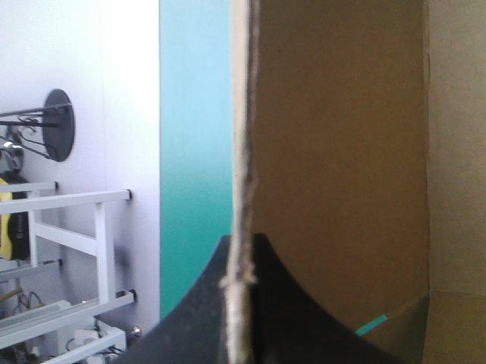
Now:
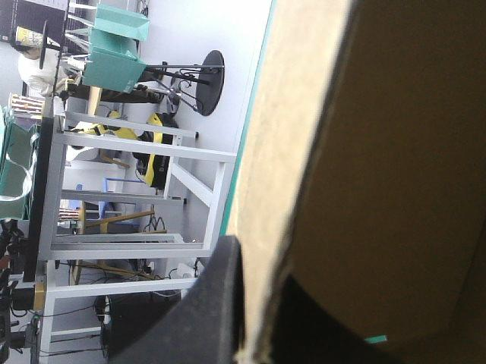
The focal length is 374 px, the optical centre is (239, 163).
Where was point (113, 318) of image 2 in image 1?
out of view
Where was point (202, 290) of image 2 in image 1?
on the gripper
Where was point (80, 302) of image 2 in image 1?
out of view
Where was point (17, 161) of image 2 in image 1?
out of view
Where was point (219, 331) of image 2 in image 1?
on the gripper
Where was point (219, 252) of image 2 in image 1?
on the gripper
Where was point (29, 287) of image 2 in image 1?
out of view
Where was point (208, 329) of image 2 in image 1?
on the gripper
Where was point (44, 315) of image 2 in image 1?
out of view
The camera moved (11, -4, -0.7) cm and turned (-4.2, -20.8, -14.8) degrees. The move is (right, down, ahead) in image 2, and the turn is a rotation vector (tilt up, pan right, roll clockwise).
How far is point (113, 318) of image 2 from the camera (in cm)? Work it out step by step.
Same point in image 1: out of view, so can't triangulate
Estimated depth ~ 218.3 cm
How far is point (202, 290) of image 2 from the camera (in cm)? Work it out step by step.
Same point in image 1: it moves with the camera, so can't triangulate
Estimated depth ~ 8.4 cm
